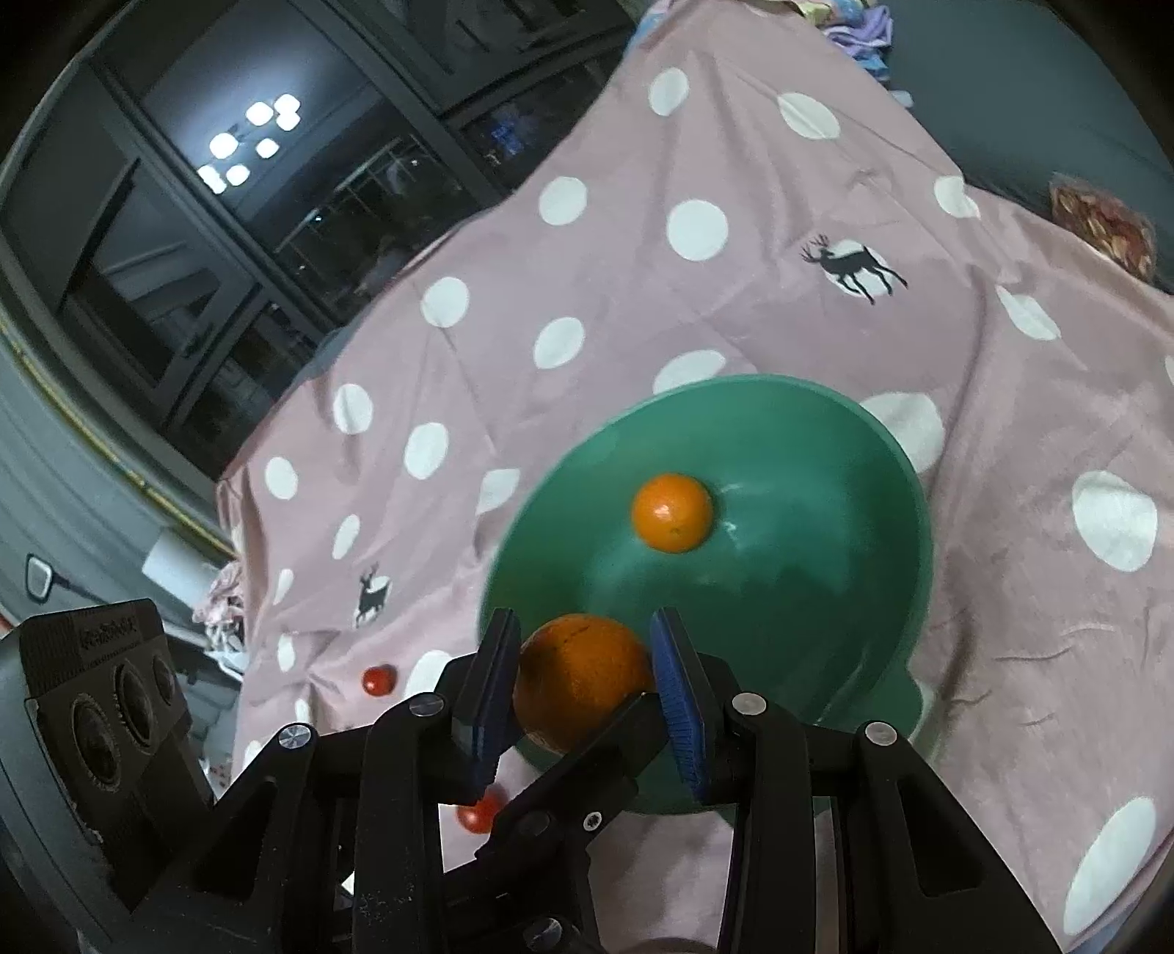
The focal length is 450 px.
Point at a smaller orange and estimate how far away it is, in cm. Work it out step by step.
Position in the image: (672, 512)
Opposite edges: (632, 503), (713, 523)
Size in pixels = √((713 - 632)² + (523 - 503)²) = 83 px
Actual size ≈ 4.8 cm
Depth = focal length · actual size / size in pixels = 450 · 4.8 / 83 = 26.0 cm
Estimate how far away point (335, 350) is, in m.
0.569
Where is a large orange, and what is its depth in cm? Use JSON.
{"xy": [580, 679], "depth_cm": 10.8}
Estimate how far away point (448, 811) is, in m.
0.238
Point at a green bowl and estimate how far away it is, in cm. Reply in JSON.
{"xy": [734, 382], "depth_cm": 21.8}
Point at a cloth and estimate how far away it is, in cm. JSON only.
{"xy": [624, 309], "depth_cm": 44.7}
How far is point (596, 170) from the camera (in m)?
0.433
